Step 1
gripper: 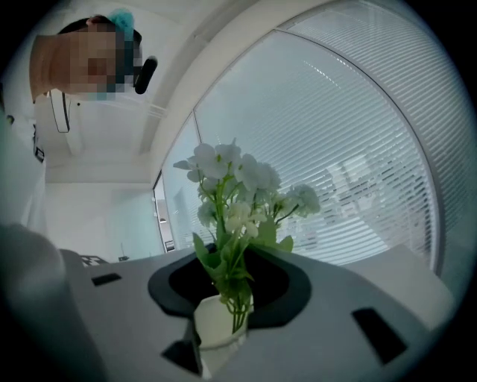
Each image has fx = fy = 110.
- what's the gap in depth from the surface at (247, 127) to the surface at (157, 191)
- ~1.50 metres
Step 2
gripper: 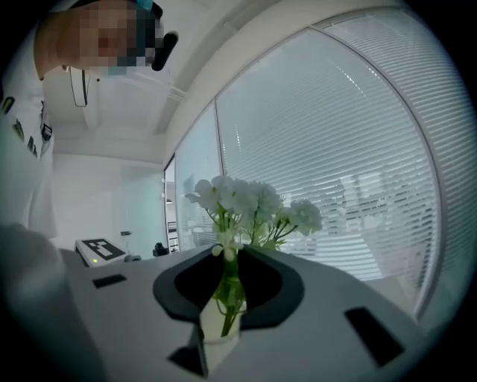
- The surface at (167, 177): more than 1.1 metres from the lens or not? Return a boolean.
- true
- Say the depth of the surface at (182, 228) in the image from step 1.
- ~1.23 metres
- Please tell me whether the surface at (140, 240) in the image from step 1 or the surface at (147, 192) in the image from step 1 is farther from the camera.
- the surface at (147, 192) in the image from step 1
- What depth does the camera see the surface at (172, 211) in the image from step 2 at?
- ~2.26 metres
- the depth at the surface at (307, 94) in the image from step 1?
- ~0.39 metres
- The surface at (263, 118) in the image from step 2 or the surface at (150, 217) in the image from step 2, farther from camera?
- the surface at (150, 217) in the image from step 2
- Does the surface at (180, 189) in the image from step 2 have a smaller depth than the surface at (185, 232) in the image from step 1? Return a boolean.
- false
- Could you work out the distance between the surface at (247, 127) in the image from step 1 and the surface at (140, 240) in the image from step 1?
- ~2.68 metres
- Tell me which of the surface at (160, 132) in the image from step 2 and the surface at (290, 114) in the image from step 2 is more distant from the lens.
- the surface at (160, 132) in the image from step 2
